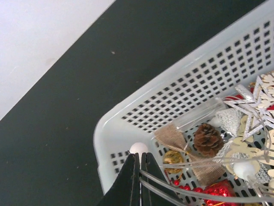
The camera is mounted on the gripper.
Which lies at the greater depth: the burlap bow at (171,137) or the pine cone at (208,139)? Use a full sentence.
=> Checking the burlap bow at (171,137) against the pine cone at (208,139), the farther from the camera turns out to be the burlap bow.
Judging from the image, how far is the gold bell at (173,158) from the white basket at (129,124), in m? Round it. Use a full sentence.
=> As the crow flies, the gold bell at (173,158) to the white basket at (129,124) is 0.09 m.
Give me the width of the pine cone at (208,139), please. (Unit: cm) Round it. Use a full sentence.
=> The breadth of the pine cone at (208,139) is about 4 cm.
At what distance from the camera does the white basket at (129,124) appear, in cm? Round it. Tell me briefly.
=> The depth of the white basket at (129,124) is 26 cm.
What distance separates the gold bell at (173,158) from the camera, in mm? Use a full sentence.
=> The gold bell at (173,158) lies at roughly 267 mm from the camera.
